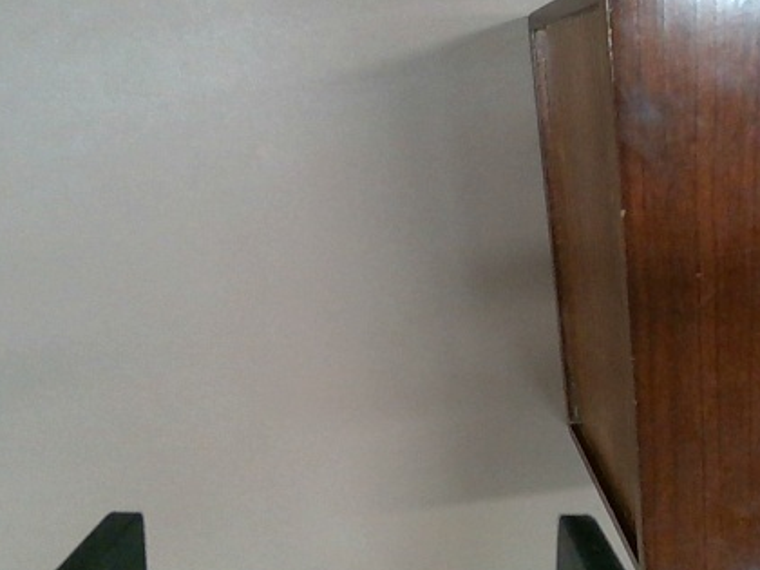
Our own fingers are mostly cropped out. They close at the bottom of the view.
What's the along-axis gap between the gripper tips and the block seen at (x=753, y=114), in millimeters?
187 millimeters

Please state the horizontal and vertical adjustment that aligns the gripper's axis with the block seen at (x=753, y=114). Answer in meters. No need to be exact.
right by 0.18 meters, up by 0.13 meters

